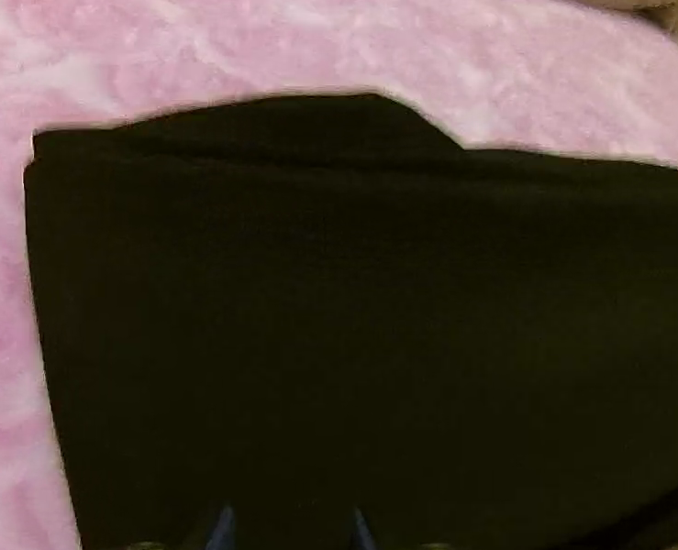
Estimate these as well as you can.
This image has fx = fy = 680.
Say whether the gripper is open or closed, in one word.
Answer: Open
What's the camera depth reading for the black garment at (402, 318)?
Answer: Approx. 24.7 cm
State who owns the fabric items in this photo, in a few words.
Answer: Can't tell from the photo
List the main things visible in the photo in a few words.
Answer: Dark folded cloth, pink patterned fabric, gripper tips
